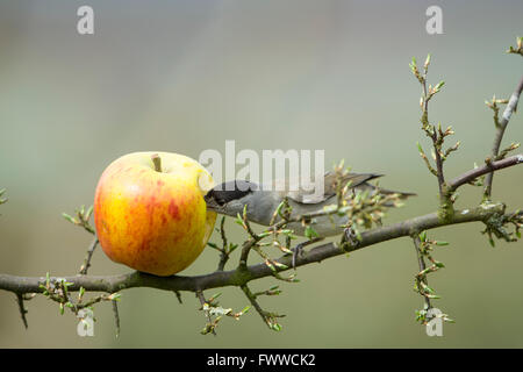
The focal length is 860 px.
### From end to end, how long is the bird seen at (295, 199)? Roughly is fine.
15 centimeters

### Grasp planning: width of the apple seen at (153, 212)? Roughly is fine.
8 centimeters

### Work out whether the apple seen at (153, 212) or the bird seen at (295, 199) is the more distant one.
the bird

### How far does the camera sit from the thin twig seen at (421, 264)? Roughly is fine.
49 centimeters

